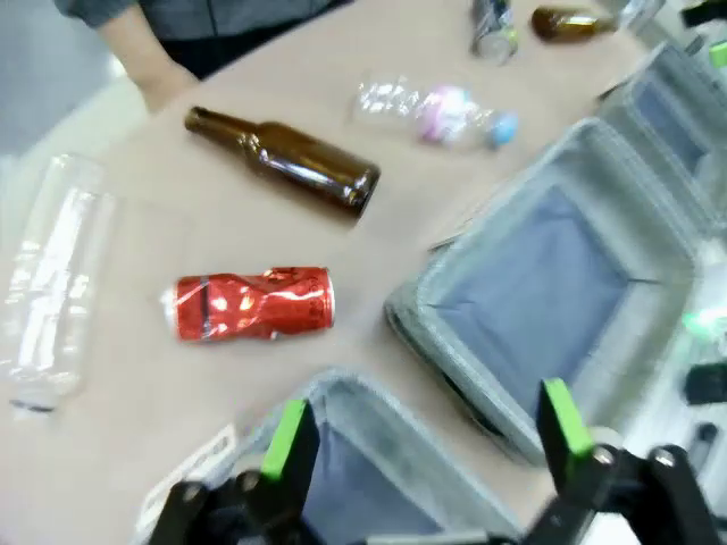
Prompt: What's the actual width across the red can? Answer in metres. No need to be exact. Just the number.
Response: 0.05

Prompt: How far does the camera sit from the brown bottle at 332,173? Answer in metres. No need to be exact. Just the number.
Response: 0.33

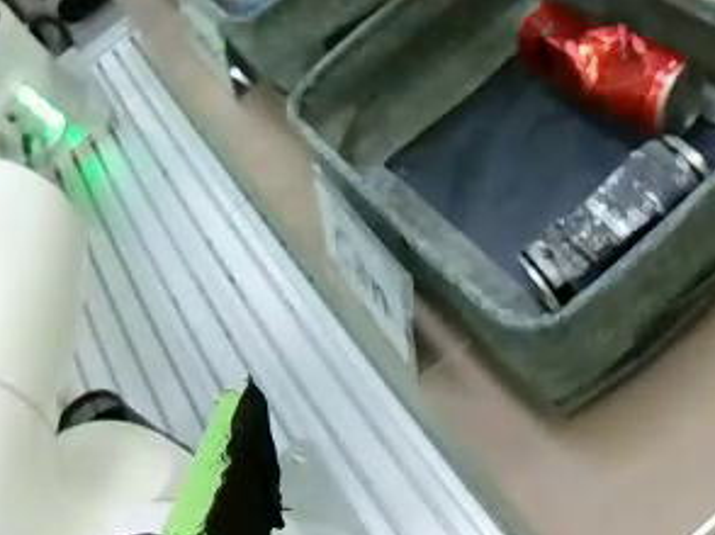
Prompt: How far does the camera sit from the red can at 633,79? Answer in metres. No need to be exact. Just the number.
Response: 0.52

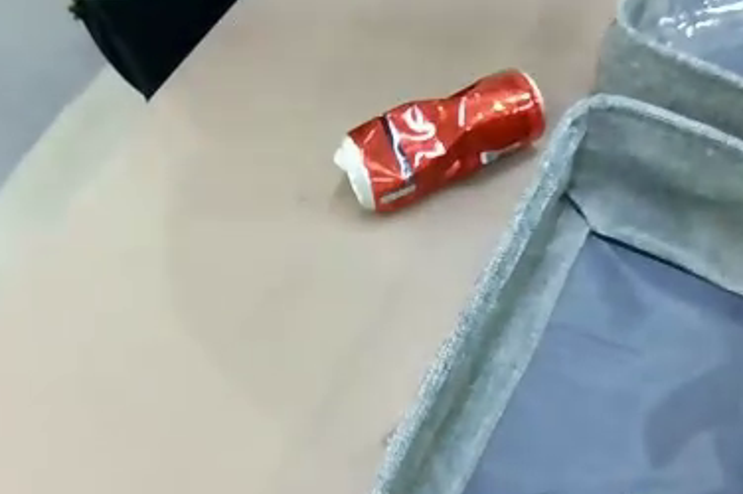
Prompt: How far does the camera sit from the red can? Answer in metres. No need to be exact. Just the number.
Response: 0.42

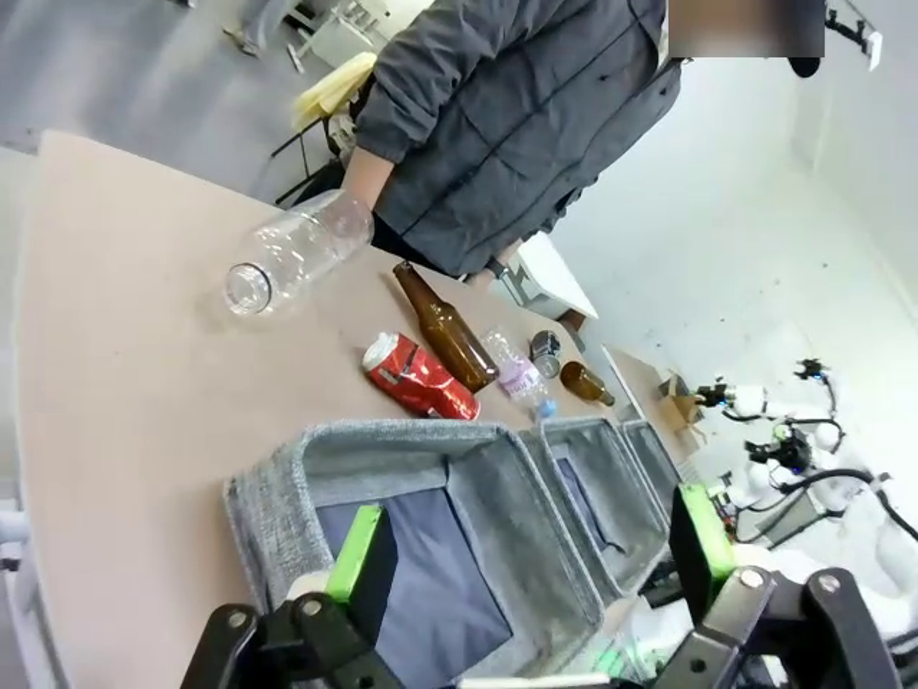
Prompt: How far does the camera sit from the dark can at 547,345? Answer in metres. No need to be exact. Just the number.
Response: 0.94

